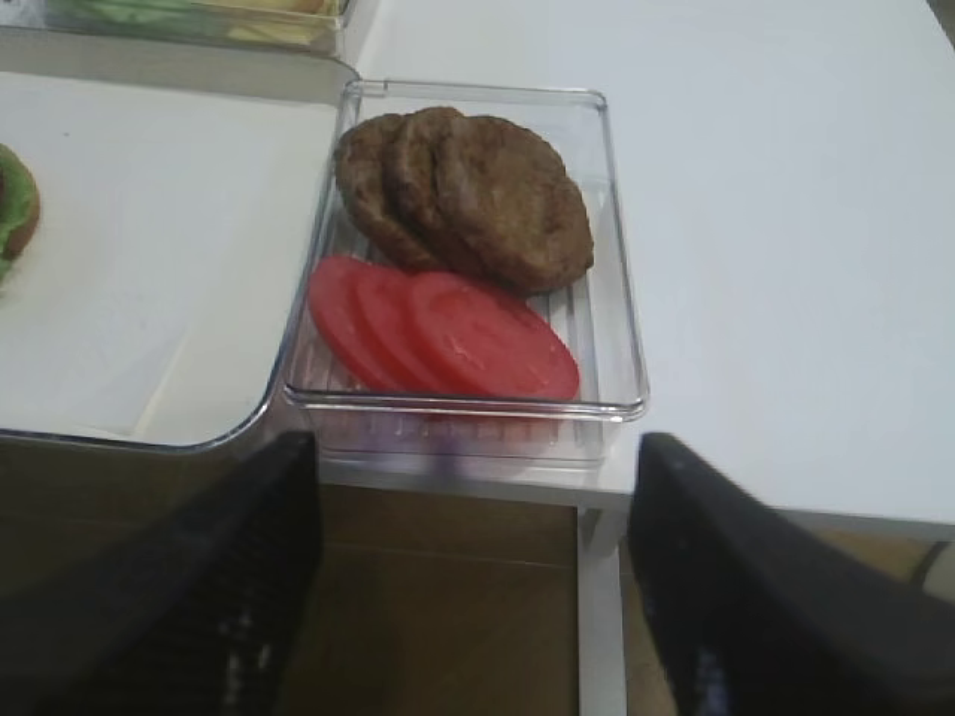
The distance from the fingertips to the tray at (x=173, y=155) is 0.34 metres.
